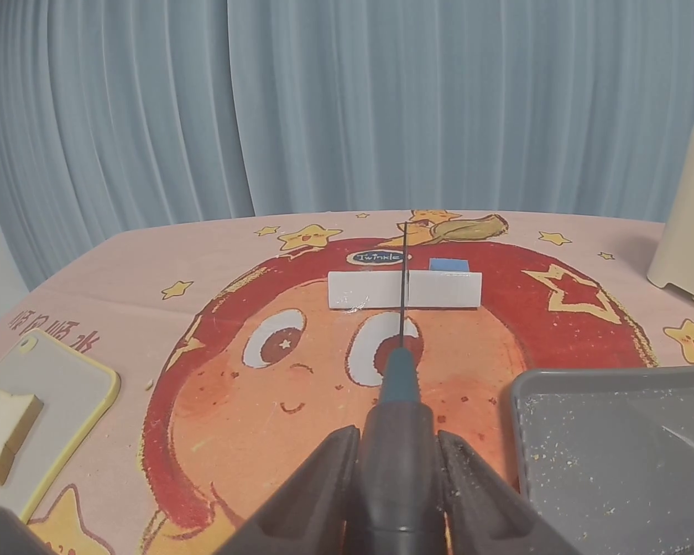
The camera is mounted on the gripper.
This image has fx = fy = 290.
Q1. In three-dimensional space, how far apart are the surface at 247,235 and the surface at 536,210 (centimetres)? Round it. Tell me briefly.
A1. roughly 86 cm

Q2. Measure how much further back the surface at 384,132 is relative to the surface at 449,321. Use centimetres. Round it. Answer in a sentence.
A2. I'd say 62 cm.

Q3. Report the depth difference of the surface at 247,235 with respect to the surface at 370,299. Use centimetres. Round it. Answer in a sentence.
A3. The gap is 20 cm.

Q4. How far back from the lens is the surface at 307,392 (centimetres)? Round it. Answer in a sentence.
A4. It's 16 cm away.

Q5. The surface at 549,362 is less than 7 cm from camera, true?
A5. No.

Q6. Give me the depth of the surface at 536,210. Use centimetres. Round it. Answer in a sentence.
A6. I'd estimate 79 cm.

Q7. Give the 3D distance separating the surface at 370,299 and the surface at 449,321. Use centimetres. Round it. Tell me briefly.
A7. Roughly 6 cm in a straight line.

